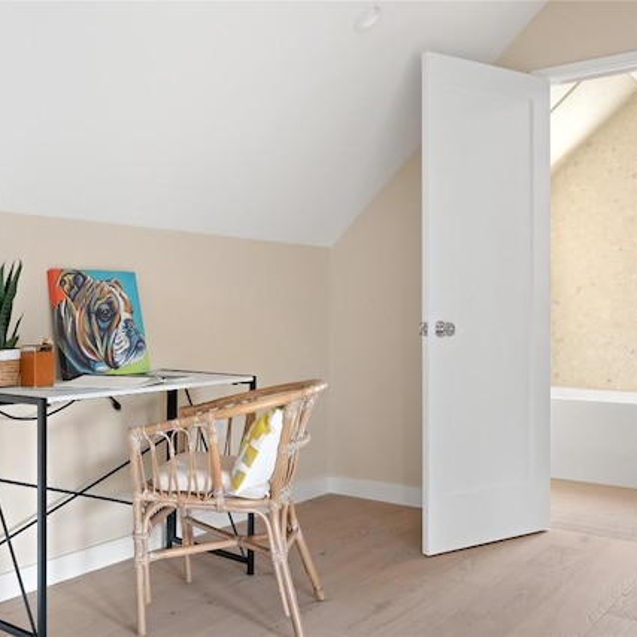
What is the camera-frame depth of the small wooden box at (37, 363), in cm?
240.6
